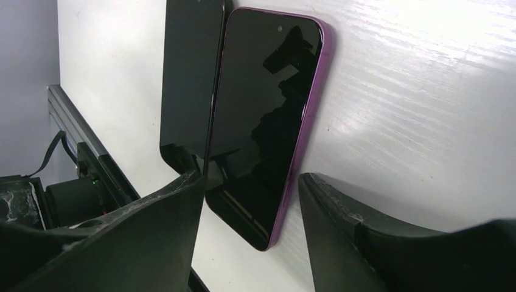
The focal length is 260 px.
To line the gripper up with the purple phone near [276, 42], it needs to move 0.5 inches right.
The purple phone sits 5.5 inches from the camera.
